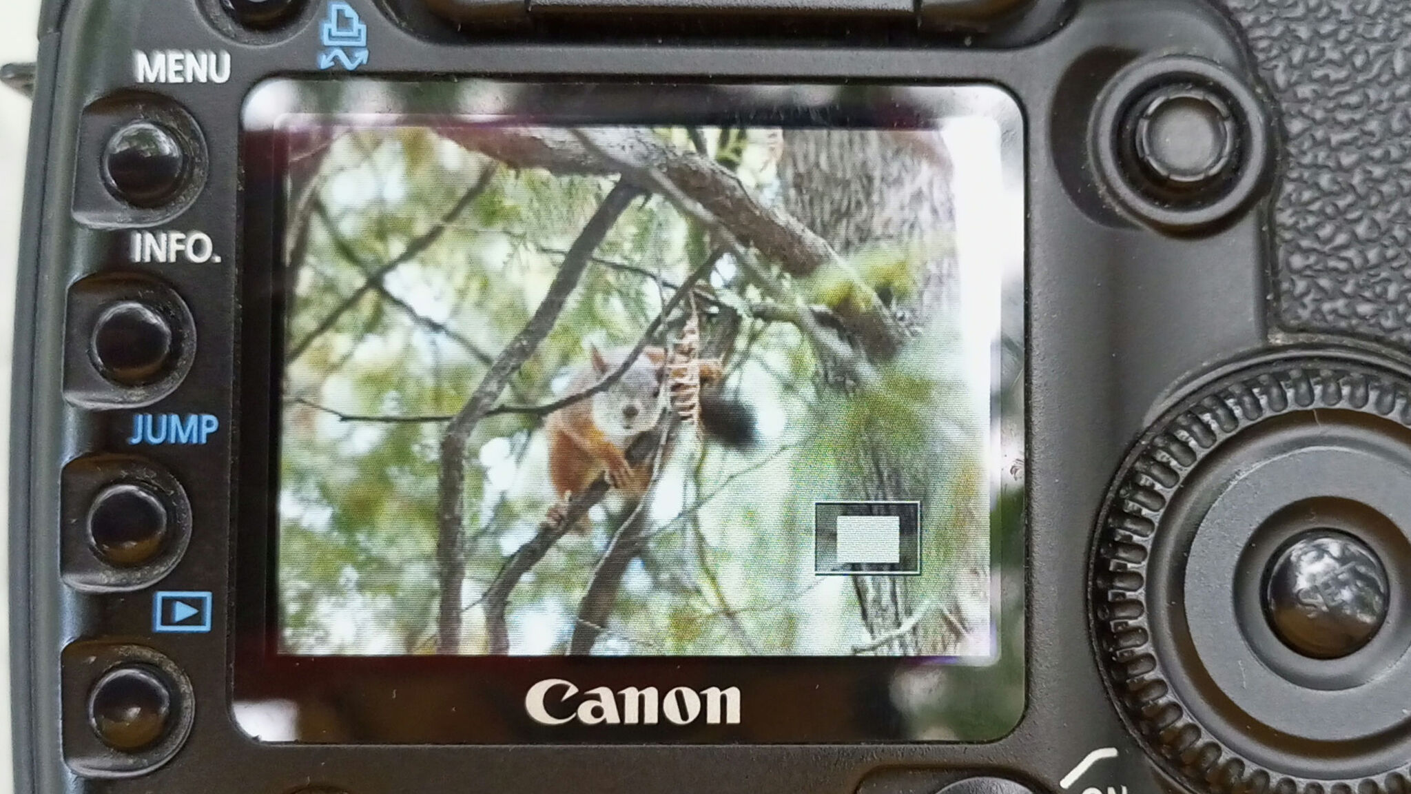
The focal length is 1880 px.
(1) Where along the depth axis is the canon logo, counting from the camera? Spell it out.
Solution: five inches
